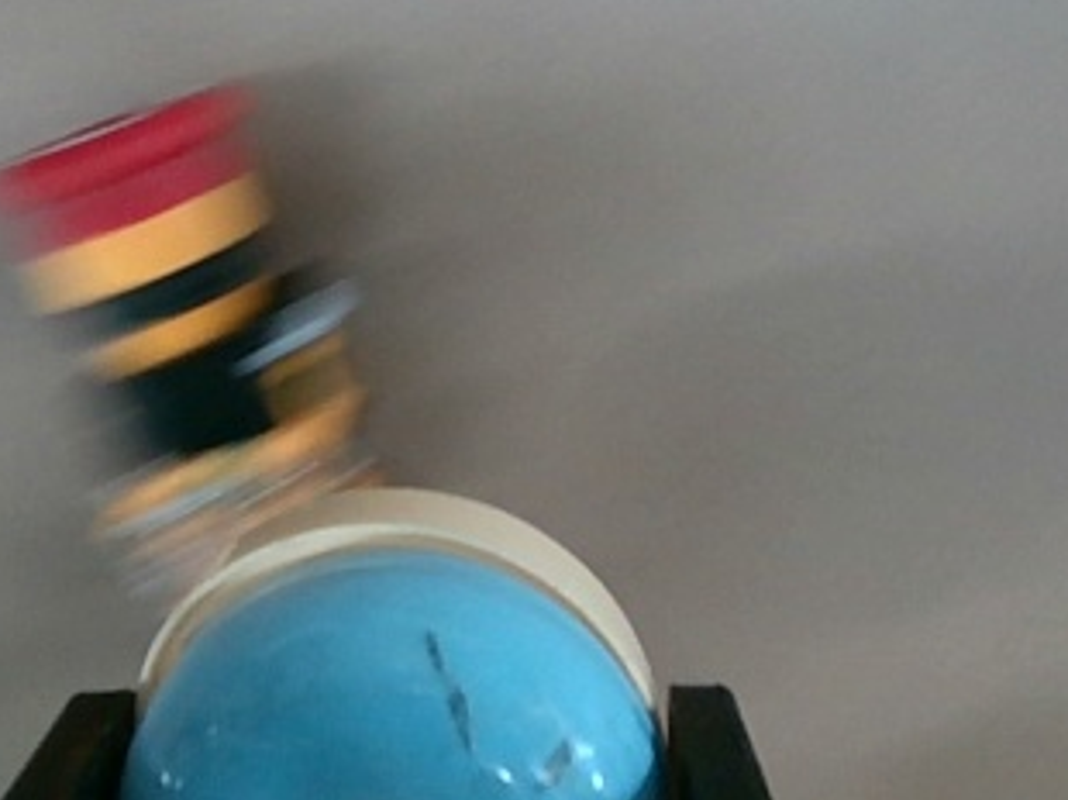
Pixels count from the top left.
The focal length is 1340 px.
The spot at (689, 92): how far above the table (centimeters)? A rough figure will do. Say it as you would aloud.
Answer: Zero centimetres.
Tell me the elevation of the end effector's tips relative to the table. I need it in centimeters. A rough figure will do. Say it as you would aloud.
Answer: Eight centimetres.
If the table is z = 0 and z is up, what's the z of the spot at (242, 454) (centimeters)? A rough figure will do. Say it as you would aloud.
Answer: Three centimetres.
